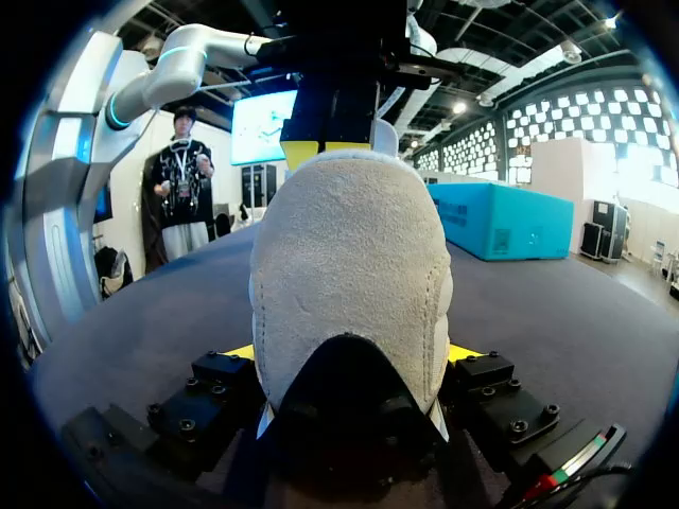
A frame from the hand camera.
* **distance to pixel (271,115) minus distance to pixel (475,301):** 1.290m
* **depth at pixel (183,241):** 1.360m
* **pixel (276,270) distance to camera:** 0.066m
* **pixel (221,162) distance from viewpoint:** 3.664m
